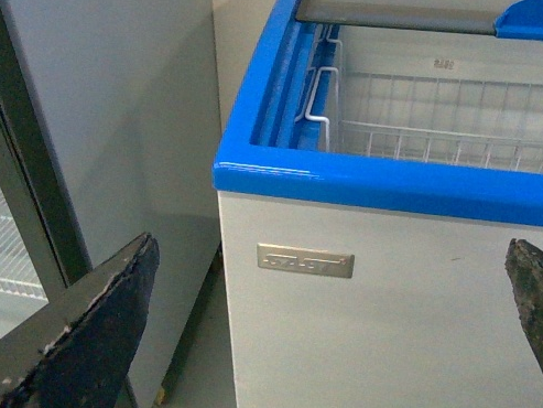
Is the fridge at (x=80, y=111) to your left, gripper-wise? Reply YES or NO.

YES

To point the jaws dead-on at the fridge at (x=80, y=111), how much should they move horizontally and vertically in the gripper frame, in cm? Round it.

left 23 cm, then down 12 cm

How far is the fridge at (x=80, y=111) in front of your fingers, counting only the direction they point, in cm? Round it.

35 cm

